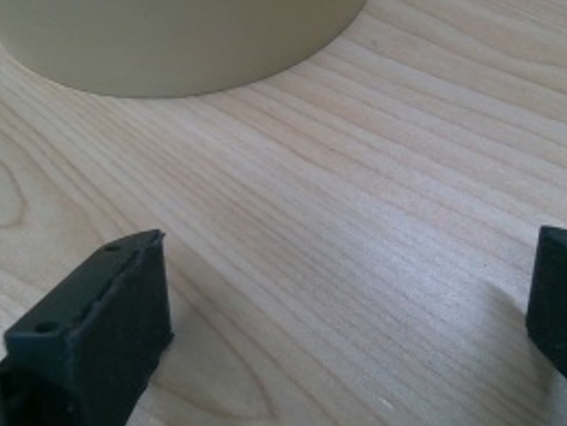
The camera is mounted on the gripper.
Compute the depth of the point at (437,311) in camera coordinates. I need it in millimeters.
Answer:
102
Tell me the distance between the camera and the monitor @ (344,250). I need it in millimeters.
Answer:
not found
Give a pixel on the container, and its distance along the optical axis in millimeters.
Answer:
(162,14), 110 mm
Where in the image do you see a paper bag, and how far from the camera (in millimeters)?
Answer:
not in frame
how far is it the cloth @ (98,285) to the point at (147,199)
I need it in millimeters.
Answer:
not in this picture
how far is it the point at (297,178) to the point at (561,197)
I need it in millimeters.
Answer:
66
